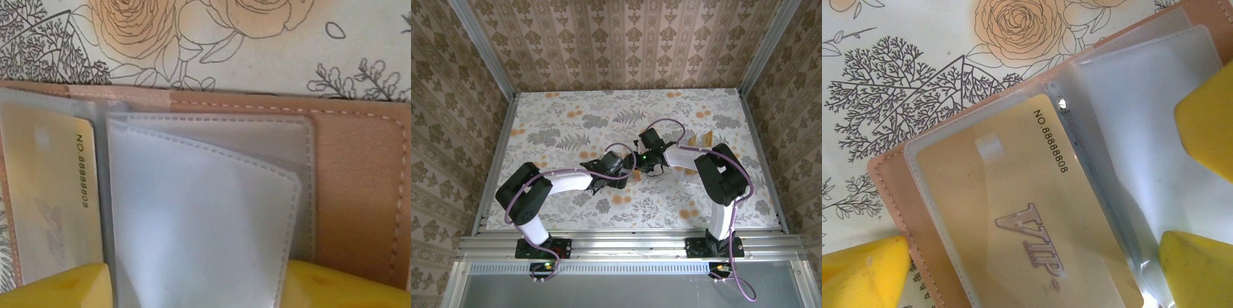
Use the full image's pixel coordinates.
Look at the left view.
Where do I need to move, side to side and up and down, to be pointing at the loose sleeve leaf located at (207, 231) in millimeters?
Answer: Right 4 millimeters and up 2 millimeters.
